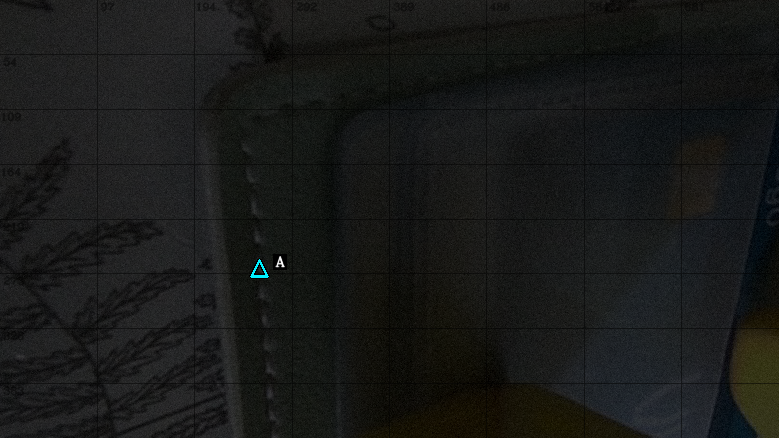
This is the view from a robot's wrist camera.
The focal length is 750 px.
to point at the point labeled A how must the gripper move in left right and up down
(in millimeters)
25 millimetres left / 29 millimetres up.

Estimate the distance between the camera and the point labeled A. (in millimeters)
74 millimetres.

